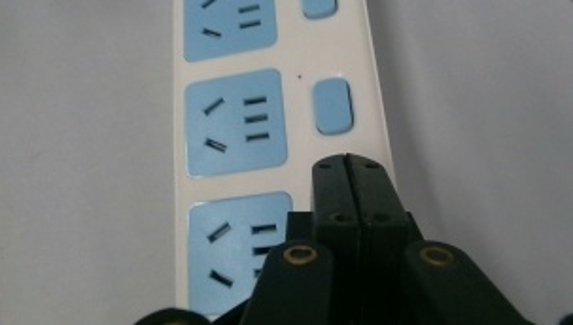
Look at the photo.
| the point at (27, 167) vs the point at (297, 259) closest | point at (297, 259) |
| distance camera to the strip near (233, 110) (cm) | 13.7 |
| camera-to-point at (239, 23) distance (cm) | 14.5 |
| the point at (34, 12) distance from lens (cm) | 21.1 |
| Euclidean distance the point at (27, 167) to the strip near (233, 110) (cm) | 11.3 |
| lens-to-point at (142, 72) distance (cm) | 18.6 |
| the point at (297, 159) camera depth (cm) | 12.7 |
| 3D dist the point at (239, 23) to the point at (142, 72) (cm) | 6.4 |
